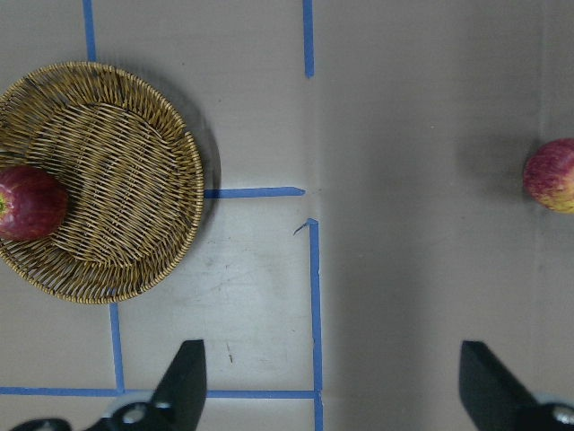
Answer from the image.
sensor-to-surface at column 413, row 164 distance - 0.440 metres
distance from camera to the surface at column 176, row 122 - 0.413 metres
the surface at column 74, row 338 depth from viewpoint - 0.490 metres
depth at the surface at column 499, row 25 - 0.415 metres
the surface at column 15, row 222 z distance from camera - 0.402 metres
